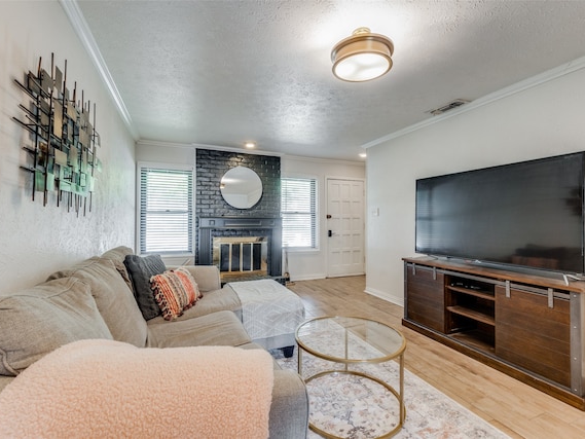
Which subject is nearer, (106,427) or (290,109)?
(106,427)

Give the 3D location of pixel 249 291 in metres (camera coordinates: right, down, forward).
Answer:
(-0.39, 0.65, 2.57)

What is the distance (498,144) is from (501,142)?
0.03m

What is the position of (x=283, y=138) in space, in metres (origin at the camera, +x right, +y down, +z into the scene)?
(-0.14, -1.22, 4.21)

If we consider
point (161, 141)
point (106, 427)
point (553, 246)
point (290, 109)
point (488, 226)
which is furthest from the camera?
point (161, 141)

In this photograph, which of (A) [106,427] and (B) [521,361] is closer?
(A) [106,427]

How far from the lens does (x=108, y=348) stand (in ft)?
2.67

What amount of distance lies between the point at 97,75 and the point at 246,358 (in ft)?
8.35

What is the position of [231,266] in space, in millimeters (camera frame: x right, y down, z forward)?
(-1015, 793, 4741)

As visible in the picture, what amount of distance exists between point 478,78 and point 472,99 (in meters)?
0.45

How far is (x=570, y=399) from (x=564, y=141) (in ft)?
6.16

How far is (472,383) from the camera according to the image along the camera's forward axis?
2010mm

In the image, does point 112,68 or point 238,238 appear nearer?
point 112,68

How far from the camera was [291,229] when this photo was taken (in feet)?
17.9

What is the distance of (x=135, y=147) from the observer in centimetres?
435

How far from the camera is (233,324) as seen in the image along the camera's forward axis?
1879mm

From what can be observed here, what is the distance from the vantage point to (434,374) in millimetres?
2131

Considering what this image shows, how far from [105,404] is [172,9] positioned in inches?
77.4

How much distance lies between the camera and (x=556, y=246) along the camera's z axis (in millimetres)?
1999

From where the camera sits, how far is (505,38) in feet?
6.18

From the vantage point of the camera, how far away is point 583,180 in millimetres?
1862

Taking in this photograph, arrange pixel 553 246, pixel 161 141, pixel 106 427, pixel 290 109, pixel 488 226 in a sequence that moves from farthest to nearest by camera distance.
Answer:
pixel 161 141, pixel 290 109, pixel 488 226, pixel 553 246, pixel 106 427

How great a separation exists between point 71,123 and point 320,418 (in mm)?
2228
